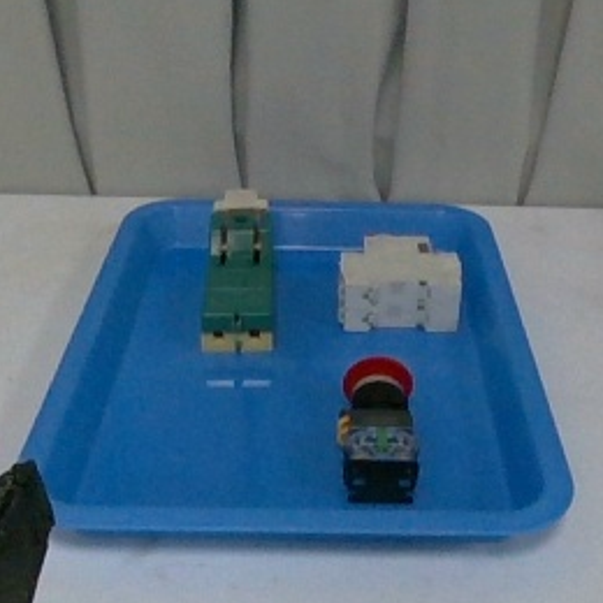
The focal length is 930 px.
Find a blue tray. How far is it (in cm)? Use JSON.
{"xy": [168, 437], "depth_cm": 50.7}
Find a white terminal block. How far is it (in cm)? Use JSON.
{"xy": [400, 281], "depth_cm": 58.1}
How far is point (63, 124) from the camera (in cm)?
70.8
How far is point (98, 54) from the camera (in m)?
0.671
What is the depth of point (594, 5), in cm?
64.5
